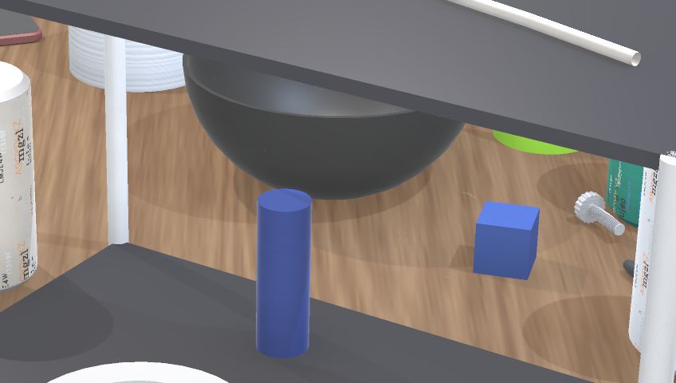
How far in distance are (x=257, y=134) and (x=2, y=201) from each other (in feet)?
0.561

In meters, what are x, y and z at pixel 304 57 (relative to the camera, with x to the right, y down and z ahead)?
(-0.013, -0.050, 0.778)

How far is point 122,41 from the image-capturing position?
1.202m

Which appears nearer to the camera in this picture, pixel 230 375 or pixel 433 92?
pixel 433 92

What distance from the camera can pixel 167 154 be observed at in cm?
139.0

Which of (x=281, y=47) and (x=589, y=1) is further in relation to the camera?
(x=589, y=1)

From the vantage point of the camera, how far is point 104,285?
3.949ft

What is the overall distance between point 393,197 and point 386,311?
155mm

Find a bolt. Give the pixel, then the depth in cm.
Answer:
[595,211], 129.7 cm

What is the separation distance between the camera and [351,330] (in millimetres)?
1162

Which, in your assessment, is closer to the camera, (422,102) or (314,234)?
(422,102)

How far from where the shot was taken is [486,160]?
54.87 inches

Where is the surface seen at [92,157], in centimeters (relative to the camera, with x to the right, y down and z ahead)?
(-16.1, -2.2, 138.2)

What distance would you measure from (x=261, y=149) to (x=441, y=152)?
0.382 ft

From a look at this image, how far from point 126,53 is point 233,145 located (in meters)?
0.214

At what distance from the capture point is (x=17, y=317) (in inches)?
45.87

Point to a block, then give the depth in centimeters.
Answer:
(506, 240), 122.9 centimeters

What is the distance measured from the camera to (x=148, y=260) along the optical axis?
1234 mm

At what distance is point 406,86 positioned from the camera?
754 millimetres
